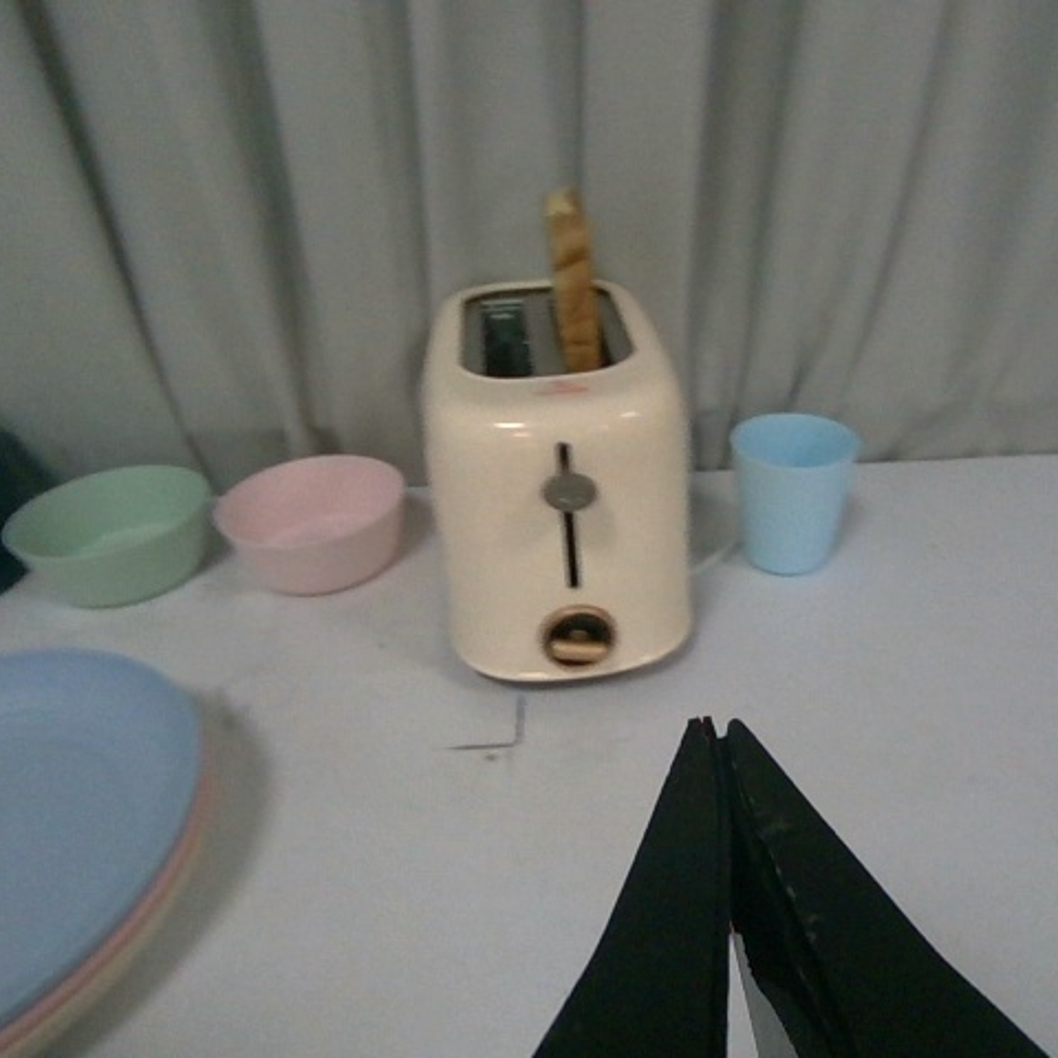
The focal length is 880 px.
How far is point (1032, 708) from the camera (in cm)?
45.4
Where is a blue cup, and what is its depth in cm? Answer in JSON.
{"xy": [796, 541], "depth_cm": 53.7}
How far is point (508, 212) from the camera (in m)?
0.532
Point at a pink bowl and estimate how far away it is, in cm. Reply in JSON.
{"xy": [316, 508], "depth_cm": 60.9}
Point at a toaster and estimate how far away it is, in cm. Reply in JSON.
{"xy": [556, 468], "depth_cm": 39.8}
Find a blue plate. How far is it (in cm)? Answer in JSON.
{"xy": [51, 761], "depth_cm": 42.6}
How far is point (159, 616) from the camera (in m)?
0.541
